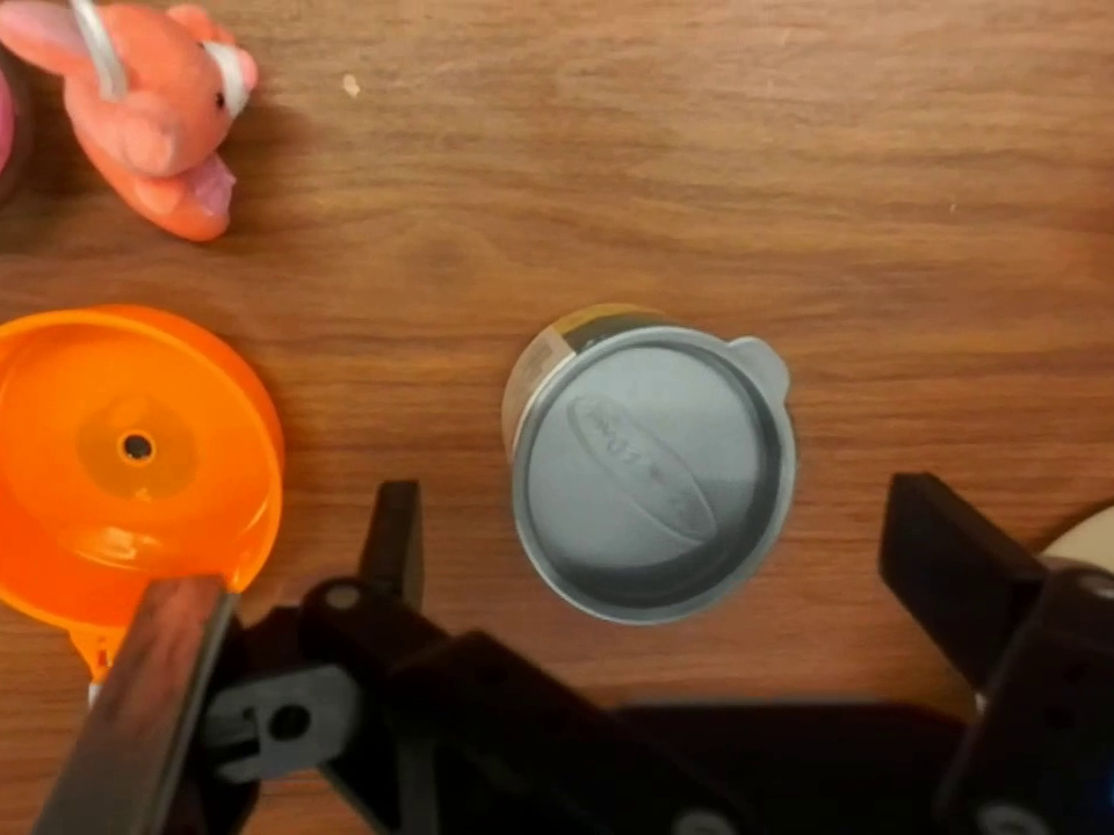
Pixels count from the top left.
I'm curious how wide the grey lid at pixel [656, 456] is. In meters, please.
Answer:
Somewhere near 0.064 m.
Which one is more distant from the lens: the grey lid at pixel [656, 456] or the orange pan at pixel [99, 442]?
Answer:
Farther: the orange pan
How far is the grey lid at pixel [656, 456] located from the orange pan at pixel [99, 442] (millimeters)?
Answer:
About 157 mm.
